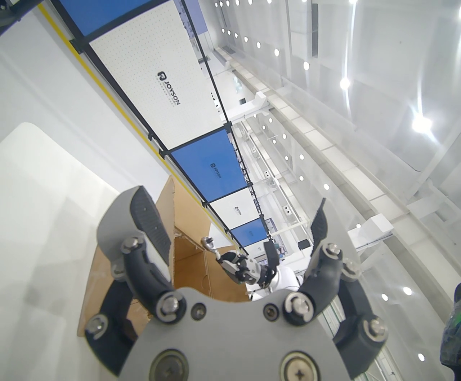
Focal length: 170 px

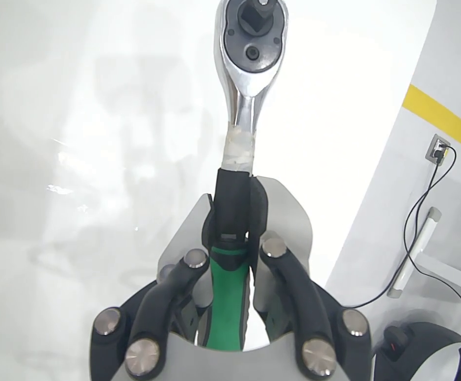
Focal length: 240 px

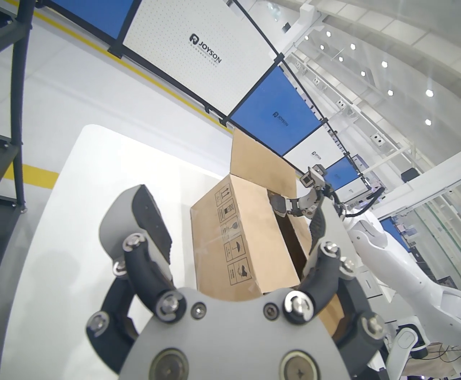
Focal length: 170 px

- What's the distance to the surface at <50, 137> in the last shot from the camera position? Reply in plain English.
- I'd estimate 0.87 meters.
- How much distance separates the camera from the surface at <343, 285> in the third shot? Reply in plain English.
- 0.08 meters or so.
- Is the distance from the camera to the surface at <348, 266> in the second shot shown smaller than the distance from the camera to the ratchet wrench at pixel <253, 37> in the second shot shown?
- no
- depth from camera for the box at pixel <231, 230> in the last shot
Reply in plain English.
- It's roughly 0.32 meters from the lens.
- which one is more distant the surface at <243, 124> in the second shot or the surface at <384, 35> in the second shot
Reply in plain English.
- I'd go with the surface at <384, 35> in the second shot.
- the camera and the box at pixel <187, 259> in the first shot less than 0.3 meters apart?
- no
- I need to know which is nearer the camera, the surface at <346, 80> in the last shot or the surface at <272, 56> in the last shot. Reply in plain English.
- The surface at <272, 56> in the last shot sits closer.
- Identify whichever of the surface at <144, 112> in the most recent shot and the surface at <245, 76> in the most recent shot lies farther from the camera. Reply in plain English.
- Probably the surface at <245, 76> in the most recent shot.
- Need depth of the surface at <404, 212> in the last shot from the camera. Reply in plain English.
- I'd estimate 5.09 meters.
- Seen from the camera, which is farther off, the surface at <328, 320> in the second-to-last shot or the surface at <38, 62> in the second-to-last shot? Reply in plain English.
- The more distant is the surface at <38, 62> in the second-to-last shot.
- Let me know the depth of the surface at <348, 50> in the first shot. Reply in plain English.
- Approximately 4.10 meters.
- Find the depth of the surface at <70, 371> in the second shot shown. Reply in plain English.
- Around 0.23 meters.
